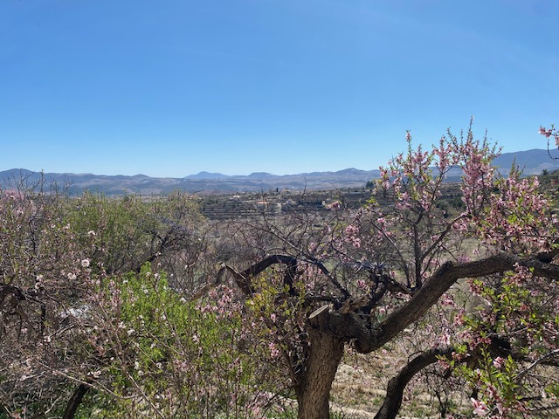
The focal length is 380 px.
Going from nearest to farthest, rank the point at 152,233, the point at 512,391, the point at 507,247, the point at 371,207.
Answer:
1. the point at 512,391
2. the point at 507,247
3. the point at 371,207
4. the point at 152,233

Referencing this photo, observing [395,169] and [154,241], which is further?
[154,241]

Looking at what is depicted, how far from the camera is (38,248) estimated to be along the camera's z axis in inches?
311

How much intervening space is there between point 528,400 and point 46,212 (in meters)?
10.7

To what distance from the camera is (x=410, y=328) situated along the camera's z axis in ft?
35.3

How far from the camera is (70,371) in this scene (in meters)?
6.21

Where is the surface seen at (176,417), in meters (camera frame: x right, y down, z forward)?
(-1.31, 2.65, 4.77)

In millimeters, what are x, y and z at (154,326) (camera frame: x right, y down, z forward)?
(-2117, 1984, 6336)

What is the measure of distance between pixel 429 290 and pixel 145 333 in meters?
3.92

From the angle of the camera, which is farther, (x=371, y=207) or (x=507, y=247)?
(x=371, y=207)

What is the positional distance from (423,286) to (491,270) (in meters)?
0.75

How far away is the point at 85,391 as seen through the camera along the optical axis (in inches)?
269

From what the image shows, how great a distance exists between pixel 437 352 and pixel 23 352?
625 centimetres

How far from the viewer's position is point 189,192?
27.4 meters

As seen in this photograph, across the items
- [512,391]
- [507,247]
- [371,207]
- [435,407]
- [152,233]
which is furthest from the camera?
[152,233]

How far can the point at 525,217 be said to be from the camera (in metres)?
4.38

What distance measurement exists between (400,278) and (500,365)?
4997mm

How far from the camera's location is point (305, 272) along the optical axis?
6.14m

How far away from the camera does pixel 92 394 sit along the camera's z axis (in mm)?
8359

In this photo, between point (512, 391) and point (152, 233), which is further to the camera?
point (152, 233)

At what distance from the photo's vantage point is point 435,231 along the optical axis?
23.3 feet

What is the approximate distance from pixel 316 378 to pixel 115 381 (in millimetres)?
3120

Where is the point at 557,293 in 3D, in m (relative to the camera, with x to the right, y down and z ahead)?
(2.66, 0.81, 3.59)
